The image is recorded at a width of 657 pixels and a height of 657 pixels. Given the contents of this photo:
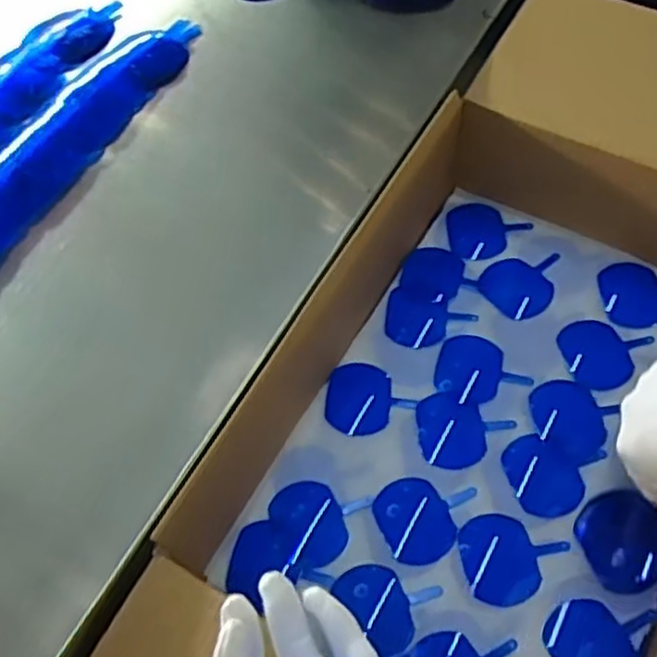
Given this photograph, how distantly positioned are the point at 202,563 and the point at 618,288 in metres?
0.388

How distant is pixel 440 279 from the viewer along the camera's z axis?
1.903 ft

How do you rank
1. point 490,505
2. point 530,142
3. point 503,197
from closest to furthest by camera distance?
point 490,505 → point 530,142 → point 503,197

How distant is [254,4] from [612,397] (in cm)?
43.5

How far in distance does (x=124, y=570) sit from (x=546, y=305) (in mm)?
372

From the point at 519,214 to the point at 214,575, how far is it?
1.257 ft

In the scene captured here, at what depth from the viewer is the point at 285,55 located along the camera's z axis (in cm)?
57.1

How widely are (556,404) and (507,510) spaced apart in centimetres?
9.0

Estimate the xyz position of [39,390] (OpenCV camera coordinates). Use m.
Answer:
(-0.374, 0.080, 0.901)

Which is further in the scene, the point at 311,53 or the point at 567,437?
the point at 311,53

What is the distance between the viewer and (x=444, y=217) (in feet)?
1.988

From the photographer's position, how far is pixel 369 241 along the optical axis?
1.841 feet

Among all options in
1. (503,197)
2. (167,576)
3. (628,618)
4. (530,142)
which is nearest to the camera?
(167,576)

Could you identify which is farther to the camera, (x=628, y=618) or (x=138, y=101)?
(x=138, y=101)

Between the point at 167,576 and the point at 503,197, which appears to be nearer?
the point at 167,576

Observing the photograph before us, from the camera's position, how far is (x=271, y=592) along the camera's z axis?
12.57 inches

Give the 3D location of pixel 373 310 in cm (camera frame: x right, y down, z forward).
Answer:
(3.7, -1.5, 57.2)

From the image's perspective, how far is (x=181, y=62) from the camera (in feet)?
1.850

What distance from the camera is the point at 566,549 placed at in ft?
1.538

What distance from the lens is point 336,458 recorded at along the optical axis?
0.512 meters

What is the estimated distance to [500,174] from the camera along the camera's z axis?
57.7 cm

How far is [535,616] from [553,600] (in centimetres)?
1.7

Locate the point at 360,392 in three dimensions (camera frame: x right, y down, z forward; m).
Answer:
(0.025, 0.050, 0.537)
